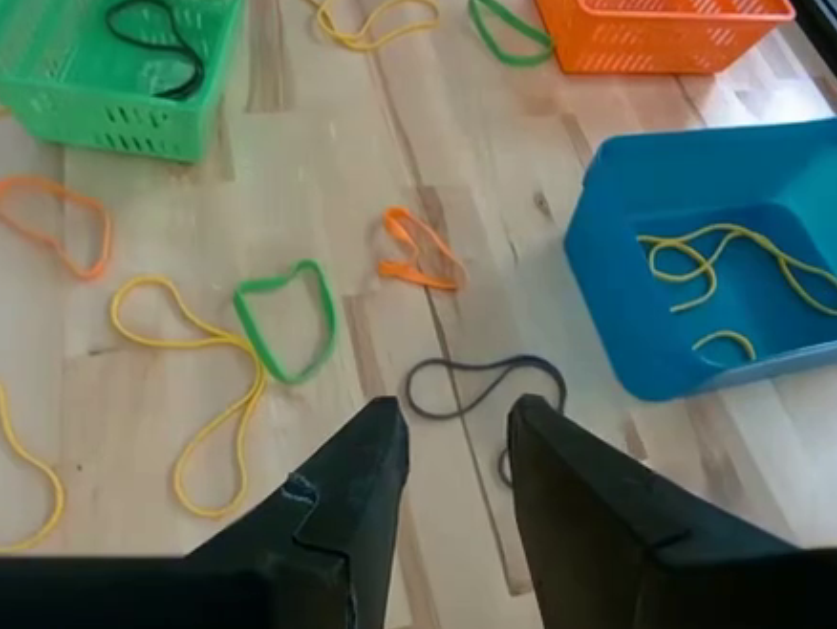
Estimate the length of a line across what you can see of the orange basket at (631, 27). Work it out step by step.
True span ≈ 14.3 cm
Edges: (547, 27), (772, 27)
Span in pixels = 772 - 547 = 225 px
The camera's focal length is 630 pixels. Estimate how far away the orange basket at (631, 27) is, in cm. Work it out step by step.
Distance = focal length · true span / span in pixels = 630 · 14.3 / 225 = 40.0 cm
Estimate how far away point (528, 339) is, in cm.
32.4
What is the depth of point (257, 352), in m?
0.298
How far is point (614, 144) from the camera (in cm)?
30.5
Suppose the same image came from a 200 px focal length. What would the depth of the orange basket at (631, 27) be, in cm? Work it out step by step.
Distance = focal length · true span / span in pixels = 200 · 14.3 / 225 = 12.7 cm
